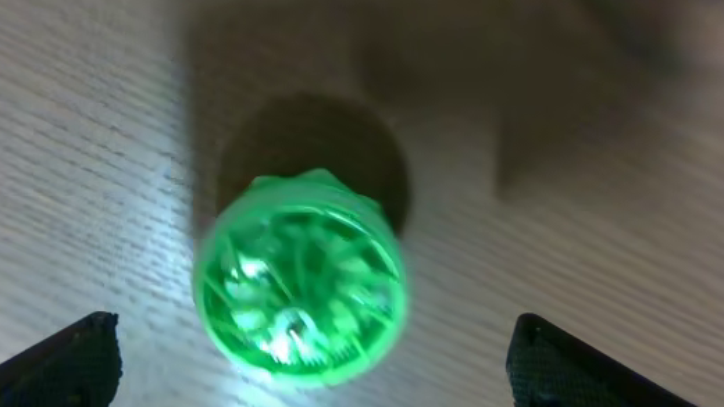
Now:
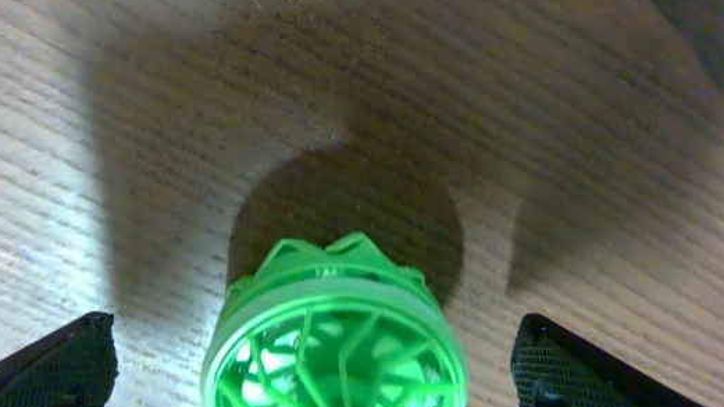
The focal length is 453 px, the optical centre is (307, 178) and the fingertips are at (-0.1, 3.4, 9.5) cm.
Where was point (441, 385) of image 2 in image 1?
[385, 280]
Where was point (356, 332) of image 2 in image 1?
[308, 231]
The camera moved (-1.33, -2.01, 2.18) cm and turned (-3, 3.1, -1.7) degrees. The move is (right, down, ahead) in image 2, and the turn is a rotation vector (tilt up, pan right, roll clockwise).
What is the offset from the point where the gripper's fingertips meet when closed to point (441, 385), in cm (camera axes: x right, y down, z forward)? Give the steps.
Match in image 1: (385, 280)
Lens distortion: small
Corrected for the turn = (385, 280) rotated by (3, -3.1, 1.7) degrees = (357, 257)
Shift in y = 257 - 385 = -128 px
Pixels from centre = 257 - 178 = 79 px
Depth = (focal length * move down - pixels from centre * move ahead) / shift = (453 * (-2.01) - 79 * 2.18) / (-128) = (-910.53 - 172.22) / (-128) = -1082.75 / (-128) = 8.5 cm
Right of the camera = (x - centre x) * depth / focal length = (441 - 307) * 8.5 / 453 = 2.5 cm
Down from the camera = (y - centre y) * depth / focal length = (385 - 178) * 8.5 / 453 = 3.9 cm
From the fingertips = (right, down, depth) - fingertips = (2.5, 3.9, 8.5) - (-0.1, 3.4, 9.5) = (2.6, 0.5, -1.0) cm
Between the fingers? maybe
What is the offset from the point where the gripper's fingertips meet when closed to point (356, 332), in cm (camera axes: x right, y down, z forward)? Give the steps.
Match in image 1: (308, 231)
Lens distortion: small
Corrected for the turn = (308, 231) rotated by (3, -3.1, 1.7) degrees = (282, 207)
Shift in y = 207 - 332 = -125 px
Pixels from centre = 207 - 178 = 29 px
Depth = (focal length * move down - pixels from centre * move ahead) / shift = (453 * (-2.01) - 29 * 2.18) / (-125) = (-910.53 - 63.22) / (-125) = -973.75 / (-125) = 7.8 cm
Right of the camera = (x - centre x) * depth / focal length = (356 - 307) * 7.8 / 453 = 0.8 cm
Down from the camera = (y - centre y) * depth / focal length = (332 - 178) * 7.8 / 453 = 2.7 cm
From the fingertips = (right, down, depth) - fingertips = (0.8, 2.7, 7.8) - (-0.1, 3.4, 9.5) = (0.9, -0.7, -1.7) cm
Between the fingers? maybe
